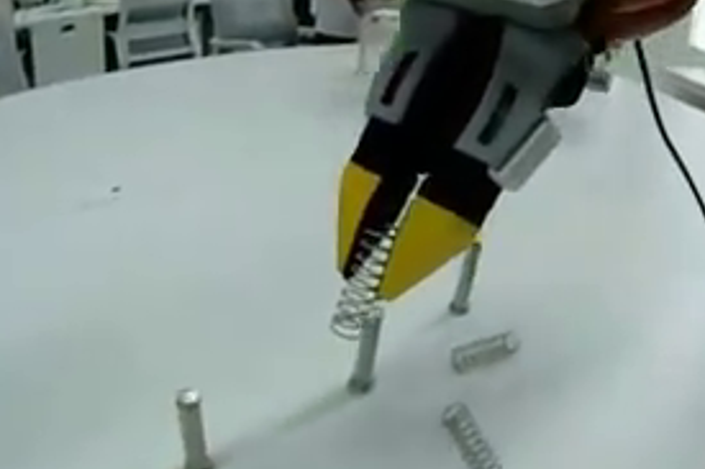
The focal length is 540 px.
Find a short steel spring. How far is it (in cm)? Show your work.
Position in the image: (362, 296)
Edge pixels: (348, 340), (385, 230)
Span in pixels = sqrt((385 - 348)^2 + (340 - 230)^2) = 116 px
True span ≈ 5.1 cm
Depth = focal length * true span / span in pixels = 540 * 5.1 / 116 = 23.7 cm
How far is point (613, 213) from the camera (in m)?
0.612
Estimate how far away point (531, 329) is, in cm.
40.4
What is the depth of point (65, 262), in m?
0.420
